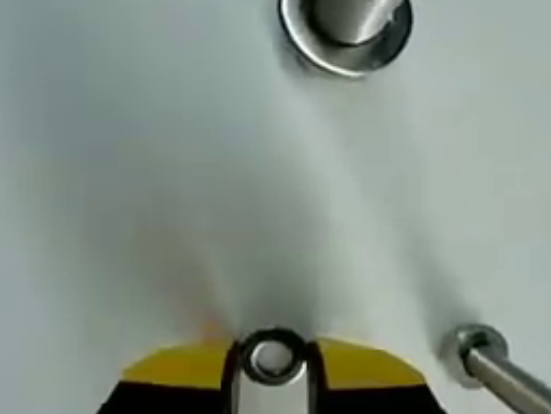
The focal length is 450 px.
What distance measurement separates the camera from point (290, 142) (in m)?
0.129

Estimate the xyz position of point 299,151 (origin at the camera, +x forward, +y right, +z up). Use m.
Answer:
(0.129, 0.007, 0.016)

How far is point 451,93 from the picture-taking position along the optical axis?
0.428 ft

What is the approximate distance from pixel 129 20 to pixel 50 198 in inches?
2.38

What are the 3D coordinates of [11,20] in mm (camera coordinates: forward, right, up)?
(124, -89, 60)

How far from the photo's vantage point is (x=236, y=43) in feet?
0.418

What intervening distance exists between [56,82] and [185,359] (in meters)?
0.091

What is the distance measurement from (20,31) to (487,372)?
176 millimetres

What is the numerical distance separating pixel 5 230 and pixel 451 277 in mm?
141

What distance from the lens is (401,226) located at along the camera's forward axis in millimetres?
131

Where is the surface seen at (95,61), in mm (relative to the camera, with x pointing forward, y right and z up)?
(126, -55, 44)

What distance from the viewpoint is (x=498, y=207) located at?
0.435ft

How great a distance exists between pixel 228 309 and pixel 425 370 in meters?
0.065

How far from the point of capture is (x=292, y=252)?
130 mm

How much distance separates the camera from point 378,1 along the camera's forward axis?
87 millimetres

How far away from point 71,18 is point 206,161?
6.5cm

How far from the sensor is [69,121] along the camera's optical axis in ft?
0.414

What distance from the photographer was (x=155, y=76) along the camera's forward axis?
127mm
